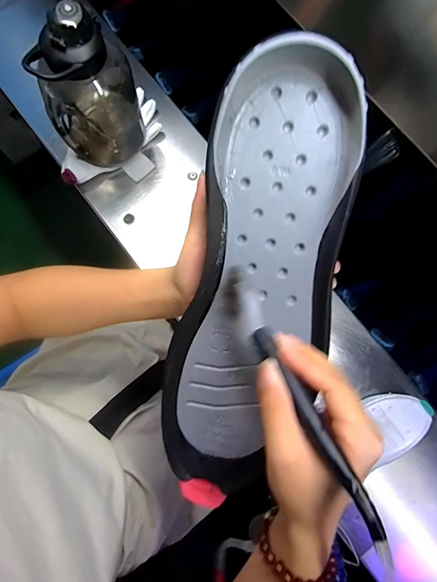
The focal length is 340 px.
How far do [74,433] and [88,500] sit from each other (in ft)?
0.194

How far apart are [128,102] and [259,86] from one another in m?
0.391

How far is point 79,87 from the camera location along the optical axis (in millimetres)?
502

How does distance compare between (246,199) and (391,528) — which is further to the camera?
(391,528)

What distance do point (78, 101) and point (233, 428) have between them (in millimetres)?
525

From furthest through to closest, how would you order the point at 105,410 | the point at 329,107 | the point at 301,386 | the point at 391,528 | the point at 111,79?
the point at 391,528
the point at 111,79
the point at 105,410
the point at 329,107
the point at 301,386

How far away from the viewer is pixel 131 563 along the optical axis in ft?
1.202

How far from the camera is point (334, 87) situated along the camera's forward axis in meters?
0.229

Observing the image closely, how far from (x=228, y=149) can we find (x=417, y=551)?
608 millimetres

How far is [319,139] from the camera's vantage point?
24.2 centimetres

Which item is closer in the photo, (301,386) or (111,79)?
(301,386)

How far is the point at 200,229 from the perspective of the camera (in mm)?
265

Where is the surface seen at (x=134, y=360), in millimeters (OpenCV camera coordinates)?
(-123, 101, 489)

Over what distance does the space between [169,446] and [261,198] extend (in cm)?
22.6

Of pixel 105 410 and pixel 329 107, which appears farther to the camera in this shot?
pixel 105 410

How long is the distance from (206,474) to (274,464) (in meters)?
0.126

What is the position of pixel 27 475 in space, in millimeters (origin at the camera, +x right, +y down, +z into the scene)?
(-125, 121, 220)

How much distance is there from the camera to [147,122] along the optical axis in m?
0.609

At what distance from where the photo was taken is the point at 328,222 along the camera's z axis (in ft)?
0.824

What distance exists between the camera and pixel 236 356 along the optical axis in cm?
28.9

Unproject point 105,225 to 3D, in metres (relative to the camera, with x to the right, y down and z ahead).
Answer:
(-0.214, -0.124, 0.635)

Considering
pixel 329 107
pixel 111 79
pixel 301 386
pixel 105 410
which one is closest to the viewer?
pixel 301 386

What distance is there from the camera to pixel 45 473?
23.7 centimetres
